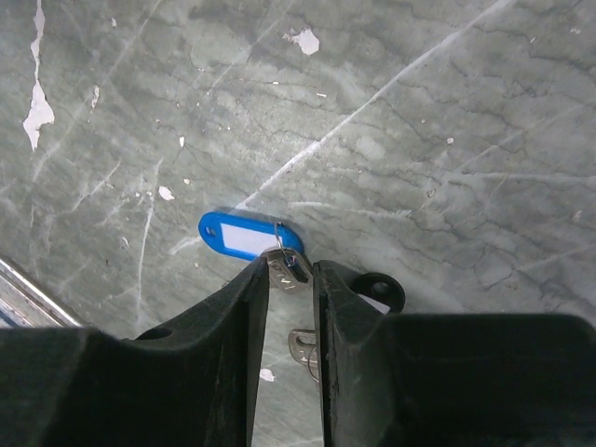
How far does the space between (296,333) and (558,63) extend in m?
0.141

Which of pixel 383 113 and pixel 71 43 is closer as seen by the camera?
pixel 383 113

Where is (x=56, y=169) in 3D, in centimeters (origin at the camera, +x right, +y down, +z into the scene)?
(-13.4, -2.7, 19.5)

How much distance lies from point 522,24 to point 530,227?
0.059m

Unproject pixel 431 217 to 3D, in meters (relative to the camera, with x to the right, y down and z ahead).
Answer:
(0.044, -0.001, 0.126)

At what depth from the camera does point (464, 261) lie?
12.7 cm

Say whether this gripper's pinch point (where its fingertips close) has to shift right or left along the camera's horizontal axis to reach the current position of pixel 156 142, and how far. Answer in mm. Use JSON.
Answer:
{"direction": "left", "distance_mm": 62}

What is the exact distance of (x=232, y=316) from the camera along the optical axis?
8.8cm

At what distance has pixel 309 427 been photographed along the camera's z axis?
198mm

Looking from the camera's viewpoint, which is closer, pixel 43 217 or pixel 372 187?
pixel 372 187

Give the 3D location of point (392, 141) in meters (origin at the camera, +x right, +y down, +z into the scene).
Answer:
(0.029, -0.026, 0.121)

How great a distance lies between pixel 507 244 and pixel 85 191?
0.198 m

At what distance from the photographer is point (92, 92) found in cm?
16.3

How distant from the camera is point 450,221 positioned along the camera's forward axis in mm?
124

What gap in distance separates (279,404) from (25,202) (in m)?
0.192

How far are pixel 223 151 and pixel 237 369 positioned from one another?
0.089 metres

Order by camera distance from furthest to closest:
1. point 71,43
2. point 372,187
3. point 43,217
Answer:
1. point 43,217
2. point 71,43
3. point 372,187

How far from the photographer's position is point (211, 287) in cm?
18.3

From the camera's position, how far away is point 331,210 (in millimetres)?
140

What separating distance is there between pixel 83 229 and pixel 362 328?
0.622 feet

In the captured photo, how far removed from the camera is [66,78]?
0.166 meters

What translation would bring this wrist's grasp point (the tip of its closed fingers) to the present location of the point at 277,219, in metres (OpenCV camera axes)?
(-0.008, -0.017, 0.002)

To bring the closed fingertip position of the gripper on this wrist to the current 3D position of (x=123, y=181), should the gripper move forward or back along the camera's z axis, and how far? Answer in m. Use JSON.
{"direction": "forward", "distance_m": 0.028}

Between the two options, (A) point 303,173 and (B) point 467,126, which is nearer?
(B) point 467,126

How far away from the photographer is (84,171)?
187 millimetres

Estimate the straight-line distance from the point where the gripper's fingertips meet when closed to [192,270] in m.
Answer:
0.064

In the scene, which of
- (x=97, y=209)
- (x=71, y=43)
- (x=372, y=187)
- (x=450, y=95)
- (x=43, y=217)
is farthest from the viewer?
(x=43, y=217)
